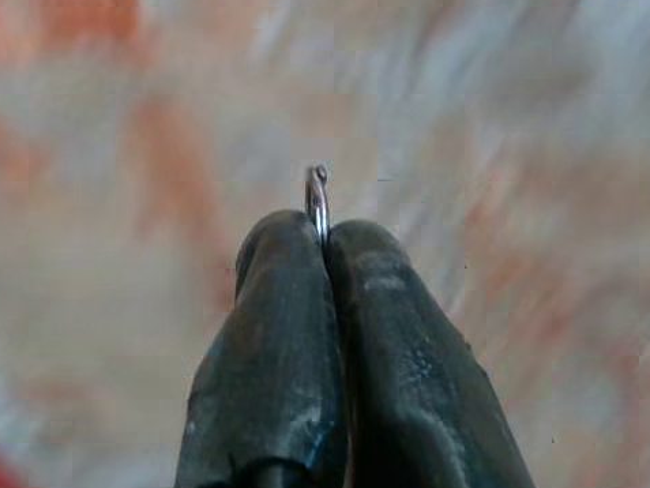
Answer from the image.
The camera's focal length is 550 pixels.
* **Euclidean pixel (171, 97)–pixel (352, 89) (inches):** 3.2
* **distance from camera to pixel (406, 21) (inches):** 9.6
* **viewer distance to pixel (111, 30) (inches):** 8.2
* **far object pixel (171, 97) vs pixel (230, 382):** pixel (171, 97)
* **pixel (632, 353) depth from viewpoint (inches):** 16.6
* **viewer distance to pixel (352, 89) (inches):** 9.8
